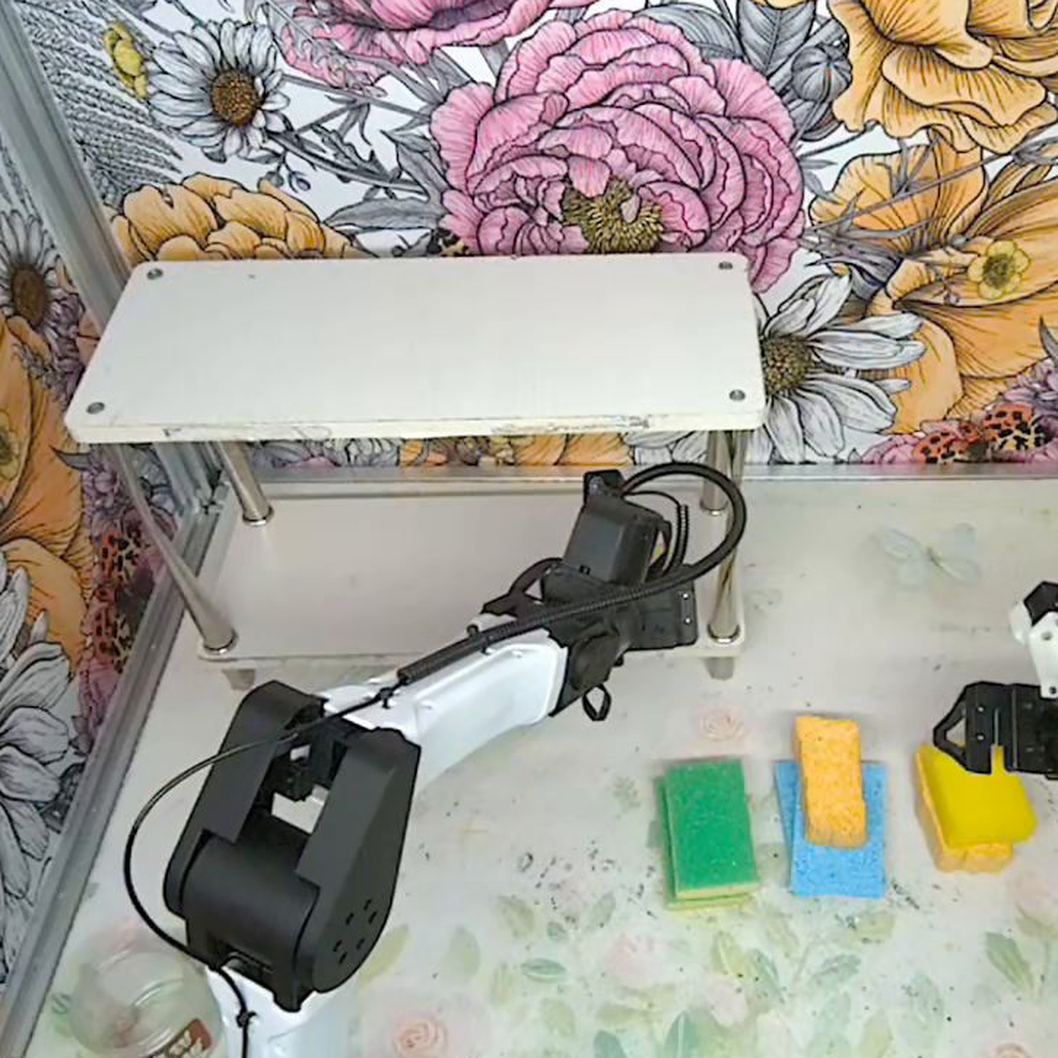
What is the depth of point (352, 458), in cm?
128.9
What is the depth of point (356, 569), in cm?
108.7
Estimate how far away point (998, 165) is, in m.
1.018
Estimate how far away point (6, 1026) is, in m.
0.900
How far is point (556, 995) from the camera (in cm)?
87.2
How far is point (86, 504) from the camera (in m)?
1.055
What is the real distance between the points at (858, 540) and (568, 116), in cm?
51.8
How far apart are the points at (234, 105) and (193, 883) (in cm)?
72.6
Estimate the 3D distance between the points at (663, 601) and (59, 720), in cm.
57.2
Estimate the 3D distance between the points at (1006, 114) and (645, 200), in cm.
33.0
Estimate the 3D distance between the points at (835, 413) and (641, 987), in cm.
65.2
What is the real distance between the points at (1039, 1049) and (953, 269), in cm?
70.8
